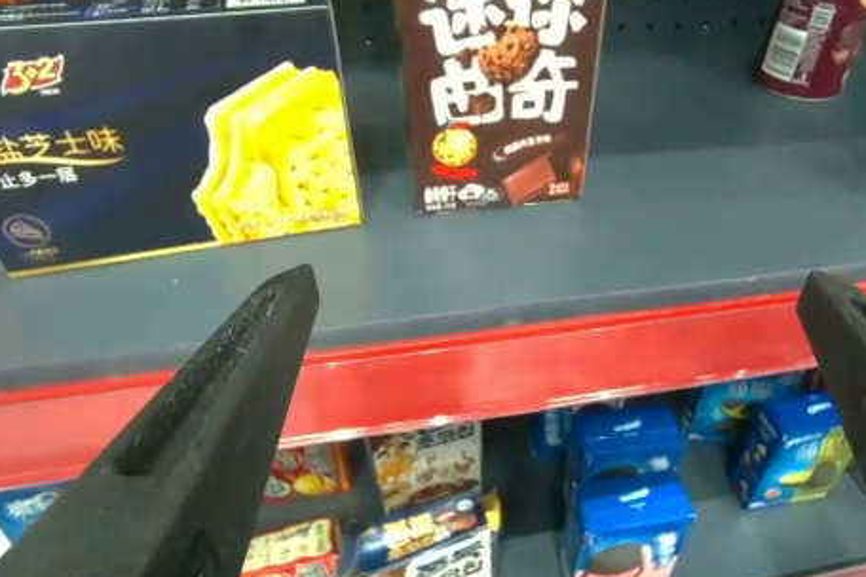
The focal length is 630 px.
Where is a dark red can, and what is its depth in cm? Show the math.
Pixel: (823, 23)
Endpoints: (779, 14), (861, 45)
Apparent span = √((861 − 779)² + (45 − 14)²) = 88 px
Physical span ≈ 6.0 cm
Depth = focal length × physical span / apparent span = 630 × 6.0 / 88 = 43.0 cm
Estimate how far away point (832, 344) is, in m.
0.112
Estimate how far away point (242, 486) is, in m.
0.092
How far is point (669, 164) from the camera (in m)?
0.384
